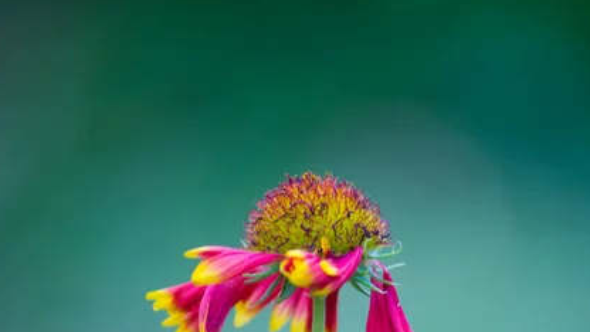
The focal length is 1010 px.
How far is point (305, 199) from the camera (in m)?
0.179
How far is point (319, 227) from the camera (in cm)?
17.7
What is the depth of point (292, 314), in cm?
19.5
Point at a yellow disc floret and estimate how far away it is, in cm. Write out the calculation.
Pixel: (315, 217)
Endpoints: (248, 220), (380, 216)
Span in the image = sqrt((380 - 248)^2 + (220 - 216)^2) = 132 px
Real span: about 2.4 cm
Depth = focal length * real span / span in the image = 1010 * 2.4 / 132 = 18.4 cm
